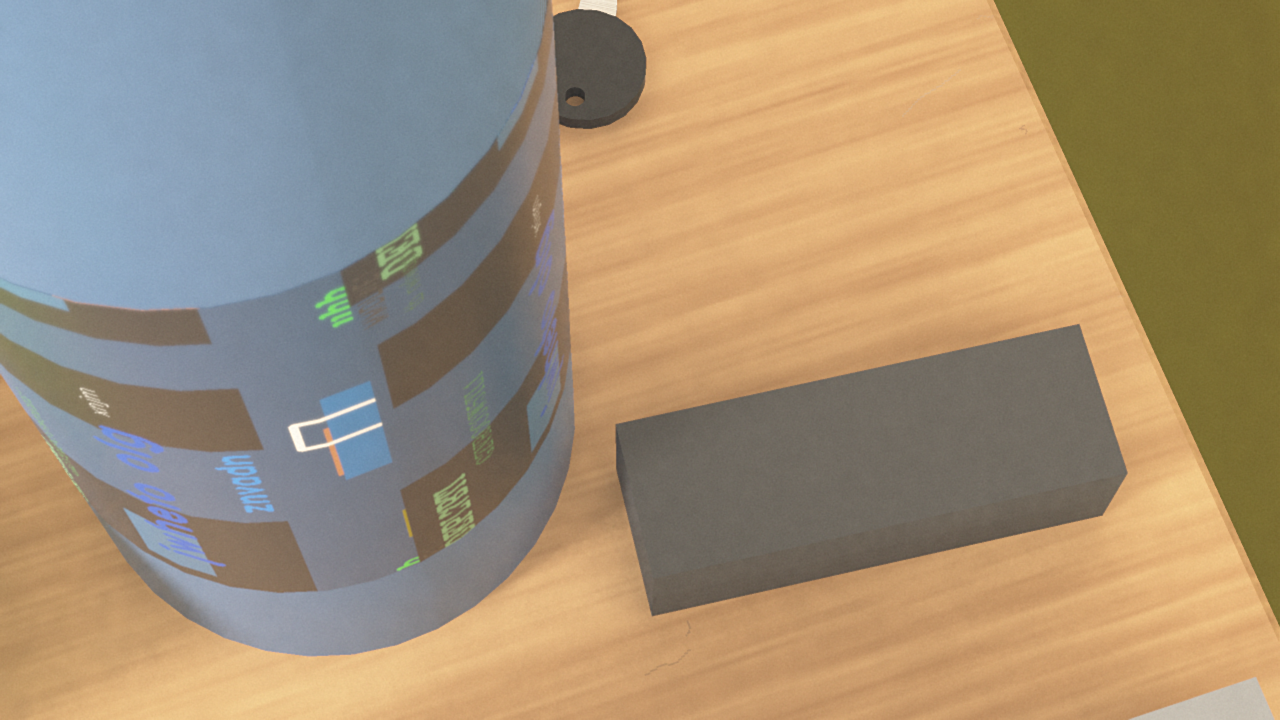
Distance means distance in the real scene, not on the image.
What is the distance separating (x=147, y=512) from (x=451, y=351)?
0.06 metres

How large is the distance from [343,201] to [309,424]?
0.06m

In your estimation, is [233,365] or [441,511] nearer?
[233,365]

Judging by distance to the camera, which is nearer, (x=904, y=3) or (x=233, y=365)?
(x=233, y=365)

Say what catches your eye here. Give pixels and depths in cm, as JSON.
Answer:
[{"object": "block", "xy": [867, 468], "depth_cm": 40.5}]

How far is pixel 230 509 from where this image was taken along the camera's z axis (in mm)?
340

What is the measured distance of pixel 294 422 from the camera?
31.0 centimetres

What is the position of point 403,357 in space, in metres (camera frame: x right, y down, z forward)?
(-0.030, 0.000, 0.306)

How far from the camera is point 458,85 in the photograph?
0.26 m

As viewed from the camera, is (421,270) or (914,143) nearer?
(421,270)

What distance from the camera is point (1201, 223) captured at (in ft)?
2.91

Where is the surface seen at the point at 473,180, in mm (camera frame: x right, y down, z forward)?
(-20, -21, 281)

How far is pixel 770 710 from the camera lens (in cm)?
41.3

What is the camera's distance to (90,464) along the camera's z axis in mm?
341

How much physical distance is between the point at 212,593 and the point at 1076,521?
0.15 meters

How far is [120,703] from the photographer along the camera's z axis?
0.41 m

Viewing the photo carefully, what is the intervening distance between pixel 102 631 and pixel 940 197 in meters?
0.17

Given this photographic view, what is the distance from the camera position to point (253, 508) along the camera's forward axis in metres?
0.34
